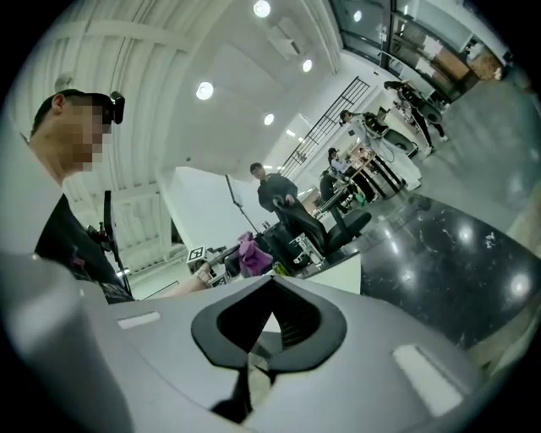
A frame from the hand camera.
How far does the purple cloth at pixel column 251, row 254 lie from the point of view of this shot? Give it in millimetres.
425
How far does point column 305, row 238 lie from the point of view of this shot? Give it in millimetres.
598
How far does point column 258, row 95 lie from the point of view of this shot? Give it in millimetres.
3948
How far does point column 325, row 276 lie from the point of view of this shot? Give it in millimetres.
454
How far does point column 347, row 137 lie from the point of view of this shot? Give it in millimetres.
4374
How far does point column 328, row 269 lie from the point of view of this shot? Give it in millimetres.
489
